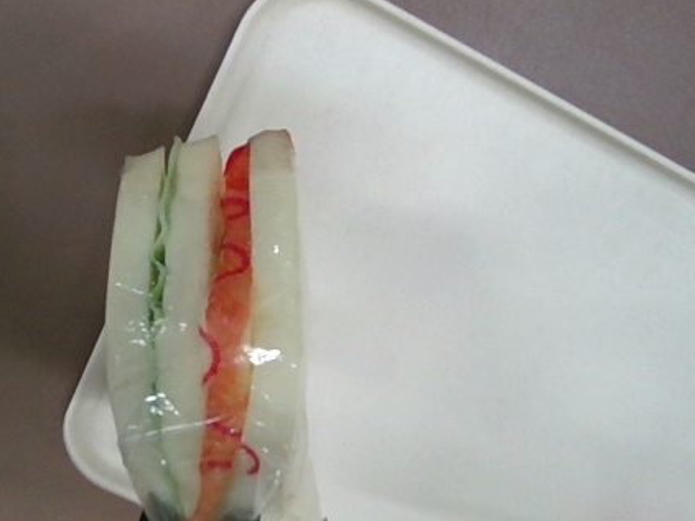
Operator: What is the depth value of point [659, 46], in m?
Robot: 0.275
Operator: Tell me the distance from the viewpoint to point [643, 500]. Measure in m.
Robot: 0.337
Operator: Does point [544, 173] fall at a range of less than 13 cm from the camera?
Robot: No
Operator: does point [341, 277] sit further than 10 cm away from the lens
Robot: Yes
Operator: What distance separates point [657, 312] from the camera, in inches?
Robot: 12.1
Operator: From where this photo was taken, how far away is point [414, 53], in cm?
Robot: 27.0
